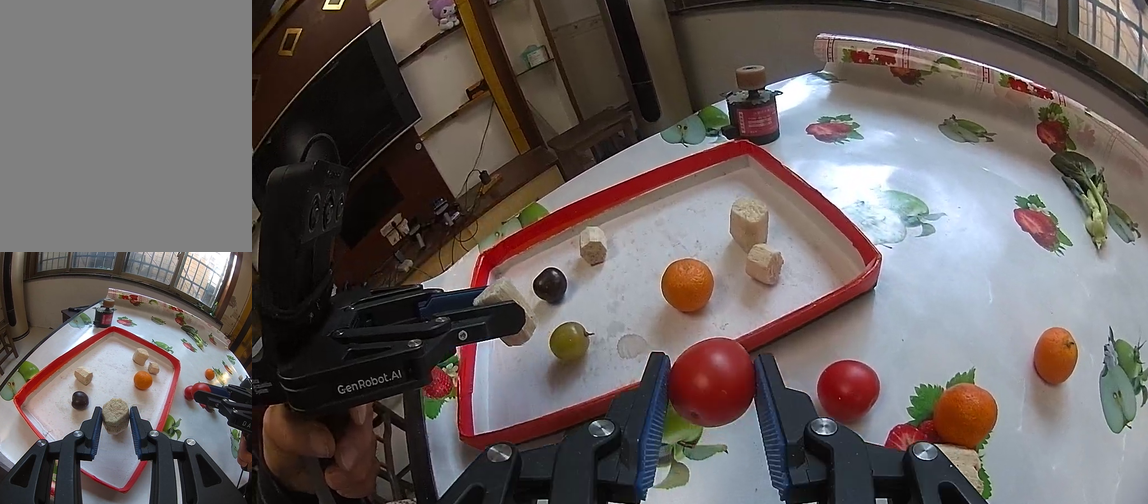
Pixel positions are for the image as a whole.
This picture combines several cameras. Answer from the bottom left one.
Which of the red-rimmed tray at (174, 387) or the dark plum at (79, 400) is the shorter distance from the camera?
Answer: the dark plum
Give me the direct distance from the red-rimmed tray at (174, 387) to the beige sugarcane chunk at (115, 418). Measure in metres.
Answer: 0.165 m
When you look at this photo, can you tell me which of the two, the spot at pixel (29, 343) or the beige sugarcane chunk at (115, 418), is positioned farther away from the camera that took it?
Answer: the spot at pixel (29, 343)
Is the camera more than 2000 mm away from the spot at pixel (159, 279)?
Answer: no
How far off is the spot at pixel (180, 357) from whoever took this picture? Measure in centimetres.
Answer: 36.0 cm
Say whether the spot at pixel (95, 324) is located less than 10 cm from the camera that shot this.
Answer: no
